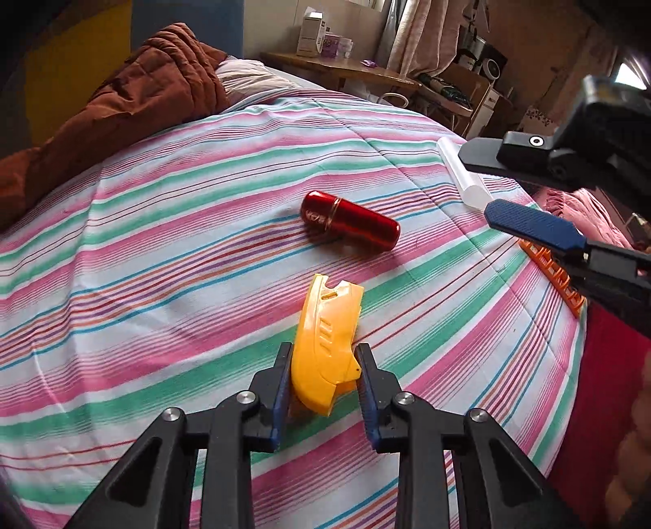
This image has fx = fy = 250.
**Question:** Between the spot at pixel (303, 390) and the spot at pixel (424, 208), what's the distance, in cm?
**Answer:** They're about 20.8 centimeters apart.

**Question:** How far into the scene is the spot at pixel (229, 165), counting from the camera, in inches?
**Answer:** Its depth is about 8.2 inches.

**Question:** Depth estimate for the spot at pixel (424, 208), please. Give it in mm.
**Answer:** About 227 millimeters.

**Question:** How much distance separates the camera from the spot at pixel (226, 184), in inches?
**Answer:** Roughly 7.6 inches from the viewpoint.

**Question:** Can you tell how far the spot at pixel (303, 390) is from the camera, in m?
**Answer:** 0.096 meters or so.

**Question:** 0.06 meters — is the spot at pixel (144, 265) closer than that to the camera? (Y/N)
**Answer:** N

